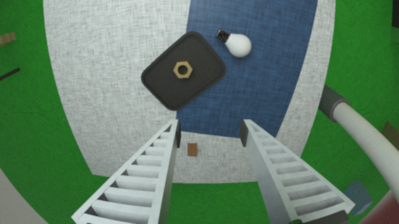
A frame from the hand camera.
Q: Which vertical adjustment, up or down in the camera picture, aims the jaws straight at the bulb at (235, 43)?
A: Move up in the image.
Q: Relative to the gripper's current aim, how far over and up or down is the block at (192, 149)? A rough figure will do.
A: The offset is 0.03 m left and 0.25 m down.
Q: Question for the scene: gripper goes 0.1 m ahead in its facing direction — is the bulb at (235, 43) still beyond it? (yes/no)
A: Yes.
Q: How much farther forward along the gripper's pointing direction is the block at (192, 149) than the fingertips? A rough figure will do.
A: Roughly 0.30 m.
